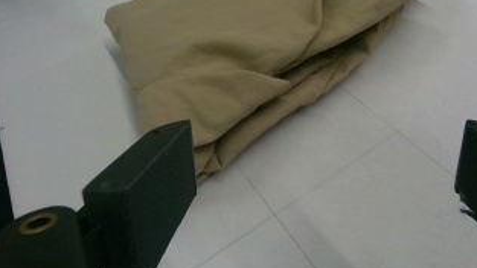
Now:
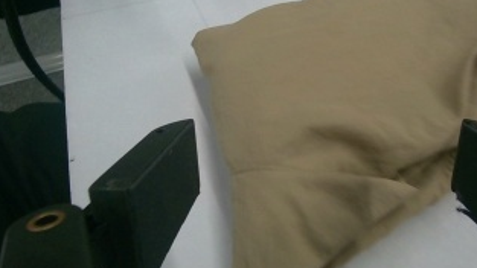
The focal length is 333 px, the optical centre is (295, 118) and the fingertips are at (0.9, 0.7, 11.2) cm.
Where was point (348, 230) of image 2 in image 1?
[229, 111]
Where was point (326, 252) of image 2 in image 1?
[214, 128]
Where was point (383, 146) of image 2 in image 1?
[255, 52]
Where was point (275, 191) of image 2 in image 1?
[167, 90]
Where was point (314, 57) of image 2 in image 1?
[202, 6]
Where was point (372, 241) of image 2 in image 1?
[265, 134]
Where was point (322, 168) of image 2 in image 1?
[205, 71]
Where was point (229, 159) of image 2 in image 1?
[134, 84]
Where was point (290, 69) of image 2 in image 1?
[182, 16]
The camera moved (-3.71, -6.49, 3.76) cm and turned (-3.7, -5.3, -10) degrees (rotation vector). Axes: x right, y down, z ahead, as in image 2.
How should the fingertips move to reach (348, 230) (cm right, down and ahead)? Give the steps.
Match in image 1: (229, 111)
Lens distortion: small
Corrected for the turn = (229, 111) rotated by (3.7, 5.3, 10) degrees = (264, 81)
Shift in y = 81 − 230 = -149 px
Pixels from centre = 81 − 118 = -37 px
Depth = (focal length × move down − pixels from centre × move ahead) ÷ shift = (333 × (-6.49) − (-37) × 3.76) ÷ (-149) = (-2161.17 − (-139.12)) ÷ (-149) = -2022.05 ÷ (-149) = 13.6 cm
Right of the camera = (x − centre x) × depth ÷ focal length = (348 − 295) × 13.6 ÷ 333 = 2.2 cm
Down from the camera = (y − centre y) × depth ÷ focal length = (230 − 118) × 13.6 ÷ 333 = 4.6 cm
From the fingertips = (right, down, depth) − fingertips = (2.2, 4.6, 13.6) − (0.9, 0.7, 11.2) = (1.3, 3.9, 2.4) cm
Between the fingers? no
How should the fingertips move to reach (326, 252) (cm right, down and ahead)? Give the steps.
Match in image 1: (214, 128)
Lens distortion: small
Corrected for the turn = (214, 128) rotated by (3.7, 5.3, 10) degrees = (247, 95)
Shift in y = 95 − 252 = -157 px
Pixels from centre = 95 − 118 = -23 px
Depth = (focal length × move down − pixels from centre × move ahead) ÷ shift = (333 × (-6.49) − (-23) × 3.76) ÷ (-157) = (-2161.17 − (-86.48)) ÷ (-157) = -2074.69 ÷ (-157) = 13.2 cm
Right of the camera = (x − centre x) × depth ÷ focal length = (326 − 295) × 13.2 ÷ 333 = 1.2 cm
Down from the camera = (y − centre y) × depth ÷ focal length = (252 − 118) × 13.2 ÷ 333 = 5.3 cm
From the fingertips = (right, down, depth) − fingertips = (1.2, 5.3, 13.2) − (0.9, 0.7, 11.2) = (0.3, 4.6, 2.0) cm
Between the fingers? no
